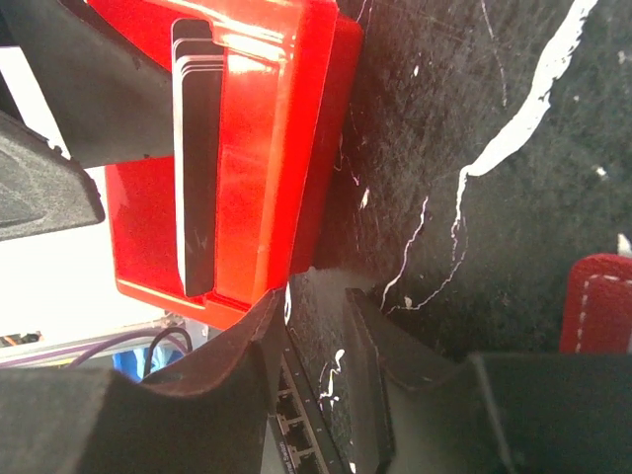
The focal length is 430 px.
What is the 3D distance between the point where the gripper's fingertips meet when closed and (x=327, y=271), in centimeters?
2.7

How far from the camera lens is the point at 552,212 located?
0.08 m

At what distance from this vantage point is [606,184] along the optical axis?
7.0cm

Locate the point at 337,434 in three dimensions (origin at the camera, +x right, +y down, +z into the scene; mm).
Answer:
(9, 84, 182)

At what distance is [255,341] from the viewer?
0.09 meters

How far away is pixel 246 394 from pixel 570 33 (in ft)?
0.28

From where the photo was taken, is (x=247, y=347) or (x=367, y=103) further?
(x=367, y=103)

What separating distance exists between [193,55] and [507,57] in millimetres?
76

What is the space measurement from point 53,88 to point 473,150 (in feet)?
0.51

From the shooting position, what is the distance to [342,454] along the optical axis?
0.589 feet

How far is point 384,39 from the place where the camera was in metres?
0.12

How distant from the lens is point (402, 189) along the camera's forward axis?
4.79 inches

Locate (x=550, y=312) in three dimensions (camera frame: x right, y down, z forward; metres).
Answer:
(0.045, 0.015, 0.082)

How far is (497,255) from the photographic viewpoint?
0.09m

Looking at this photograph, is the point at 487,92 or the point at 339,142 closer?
the point at 487,92

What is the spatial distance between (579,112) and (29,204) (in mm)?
116

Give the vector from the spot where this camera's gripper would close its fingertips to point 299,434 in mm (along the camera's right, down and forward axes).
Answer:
(-6, 66, 37)

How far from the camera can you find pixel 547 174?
8.0cm

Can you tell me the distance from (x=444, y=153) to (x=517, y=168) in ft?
0.07

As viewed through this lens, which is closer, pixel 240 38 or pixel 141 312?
pixel 240 38

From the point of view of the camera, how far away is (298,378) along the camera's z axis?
0.678 ft

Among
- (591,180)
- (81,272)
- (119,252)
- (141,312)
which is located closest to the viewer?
(591,180)

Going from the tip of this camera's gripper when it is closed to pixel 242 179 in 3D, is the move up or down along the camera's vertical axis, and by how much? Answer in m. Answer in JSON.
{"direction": "up", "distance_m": 0.038}

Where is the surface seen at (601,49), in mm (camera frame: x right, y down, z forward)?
(46, -30, 68)

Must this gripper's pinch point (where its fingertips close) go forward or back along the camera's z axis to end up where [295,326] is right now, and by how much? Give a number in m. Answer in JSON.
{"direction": "forward", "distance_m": 0.067}

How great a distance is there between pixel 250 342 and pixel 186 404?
49mm

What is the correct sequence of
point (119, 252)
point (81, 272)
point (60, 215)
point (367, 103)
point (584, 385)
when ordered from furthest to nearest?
point (81, 272) → point (119, 252) → point (367, 103) → point (60, 215) → point (584, 385)
